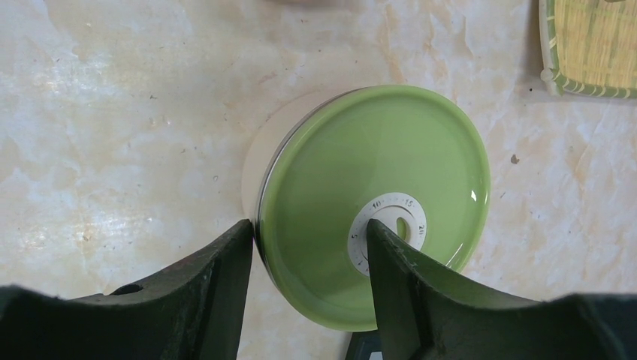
**Question:** Distance, the point at 420,337 to the point at 584,67? [mm] Number only.
**Answer:** 290

**Question:** Distance, the point at 550,153 to the point at 74,187? [mm] Number only.
**Answer:** 346

**Question:** Distance, the point at 396,236 to the point at 432,315? [mm] Number only.
**Answer:** 54

**Question:** Range to the point at 396,236? [mm] Number only.
**Answer:** 118

